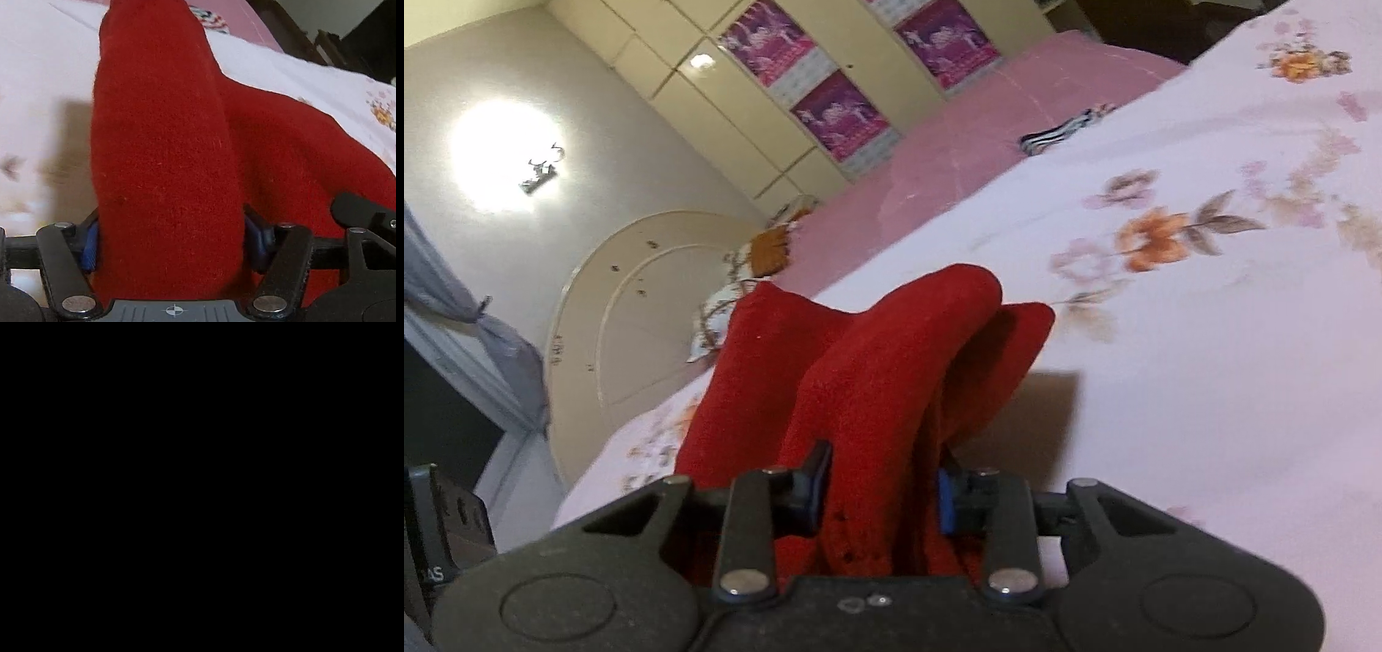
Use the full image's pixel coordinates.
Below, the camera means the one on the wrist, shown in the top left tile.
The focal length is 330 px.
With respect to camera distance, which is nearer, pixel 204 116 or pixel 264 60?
pixel 204 116

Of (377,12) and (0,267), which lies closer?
(0,267)

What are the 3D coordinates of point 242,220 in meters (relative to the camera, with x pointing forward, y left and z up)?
(0.131, -0.018, -0.025)

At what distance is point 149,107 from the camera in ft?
0.450

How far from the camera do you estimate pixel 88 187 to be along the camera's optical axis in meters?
0.242

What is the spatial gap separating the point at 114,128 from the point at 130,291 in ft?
0.220

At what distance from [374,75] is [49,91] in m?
2.250

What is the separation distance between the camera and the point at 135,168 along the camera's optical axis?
125 mm

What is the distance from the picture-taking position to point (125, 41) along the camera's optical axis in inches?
6.41

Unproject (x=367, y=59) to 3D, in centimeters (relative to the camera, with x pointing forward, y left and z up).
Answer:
(203.8, -124.1, 70.0)

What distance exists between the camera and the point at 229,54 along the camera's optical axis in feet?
1.508

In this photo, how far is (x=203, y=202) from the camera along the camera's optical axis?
0.124 metres

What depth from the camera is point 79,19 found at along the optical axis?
0.364 metres

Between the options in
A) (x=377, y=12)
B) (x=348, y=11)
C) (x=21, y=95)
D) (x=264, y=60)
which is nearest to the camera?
(x=21, y=95)

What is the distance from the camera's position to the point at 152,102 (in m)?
0.138

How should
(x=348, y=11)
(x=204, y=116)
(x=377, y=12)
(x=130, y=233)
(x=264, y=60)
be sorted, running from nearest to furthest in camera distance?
(x=130, y=233) → (x=204, y=116) → (x=264, y=60) → (x=377, y=12) → (x=348, y=11)

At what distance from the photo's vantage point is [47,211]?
0.702 feet

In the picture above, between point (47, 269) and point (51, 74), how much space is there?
26.7cm

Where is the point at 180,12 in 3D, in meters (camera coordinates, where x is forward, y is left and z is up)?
(0.181, 0.010, 0.089)

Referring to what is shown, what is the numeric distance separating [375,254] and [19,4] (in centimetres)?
43.6

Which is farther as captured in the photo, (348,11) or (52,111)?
(348,11)

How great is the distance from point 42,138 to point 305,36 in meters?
3.171

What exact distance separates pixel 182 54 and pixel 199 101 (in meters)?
0.032
